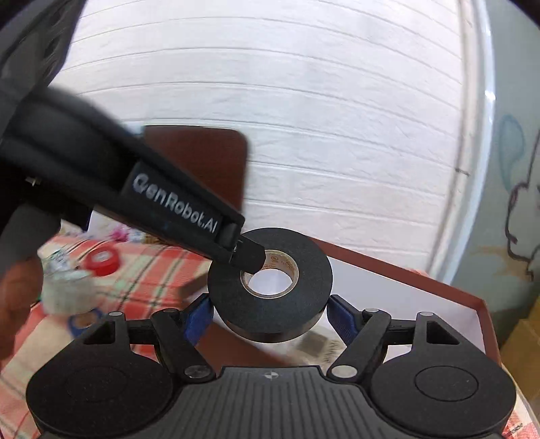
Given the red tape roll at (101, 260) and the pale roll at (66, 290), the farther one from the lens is the red tape roll.
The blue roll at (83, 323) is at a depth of 23 centimeters.
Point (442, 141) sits 45 centimeters from the camera.
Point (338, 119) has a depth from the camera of 43 centimeters.
